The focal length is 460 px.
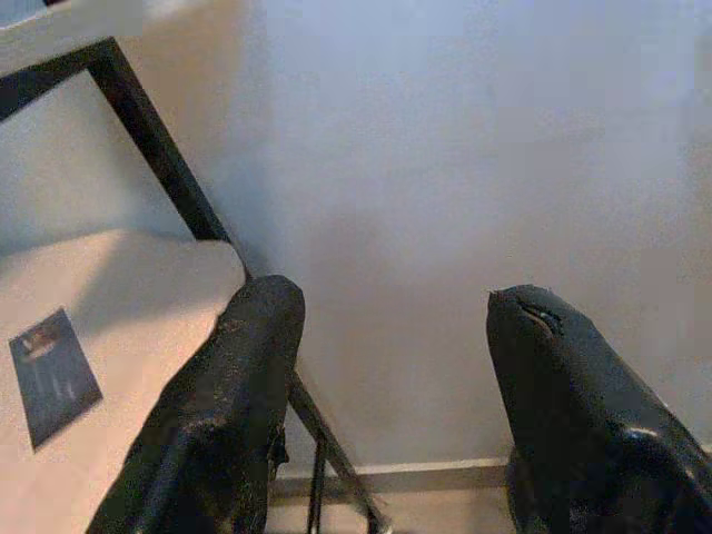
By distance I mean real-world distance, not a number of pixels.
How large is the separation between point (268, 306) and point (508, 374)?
0.161 feet

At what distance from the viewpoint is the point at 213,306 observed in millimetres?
319

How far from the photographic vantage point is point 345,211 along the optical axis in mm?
426

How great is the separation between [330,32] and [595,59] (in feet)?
0.620

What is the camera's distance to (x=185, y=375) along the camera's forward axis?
6.7 centimetres

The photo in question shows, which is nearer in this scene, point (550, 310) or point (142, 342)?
point (550, 310)

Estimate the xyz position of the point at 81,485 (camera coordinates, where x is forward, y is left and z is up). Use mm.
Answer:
(250, 154, -121)

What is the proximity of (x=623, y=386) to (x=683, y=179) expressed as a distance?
1.369 feet

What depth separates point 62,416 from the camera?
285 millimetres

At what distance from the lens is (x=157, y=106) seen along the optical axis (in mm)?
349

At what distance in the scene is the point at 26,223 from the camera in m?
0.432

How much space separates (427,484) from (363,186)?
66.4 centimetres

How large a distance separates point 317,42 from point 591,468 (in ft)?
1.060

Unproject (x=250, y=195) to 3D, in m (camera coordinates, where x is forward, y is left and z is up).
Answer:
(0.414, 0.099, 0.065)

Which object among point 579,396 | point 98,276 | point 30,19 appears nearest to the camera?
point 579,396

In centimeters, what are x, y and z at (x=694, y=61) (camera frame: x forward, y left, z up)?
(32.1, -23.7, 14.5)

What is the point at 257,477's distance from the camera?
2.78 inches

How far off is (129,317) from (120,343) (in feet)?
0.074

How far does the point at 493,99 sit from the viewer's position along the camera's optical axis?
1.133 ft

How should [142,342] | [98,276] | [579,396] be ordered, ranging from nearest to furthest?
[579,396] → [142,342] → [98,276]

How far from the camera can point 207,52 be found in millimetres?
323

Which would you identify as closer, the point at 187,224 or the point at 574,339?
the point at 574,339

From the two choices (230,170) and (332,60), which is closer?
(332,60)
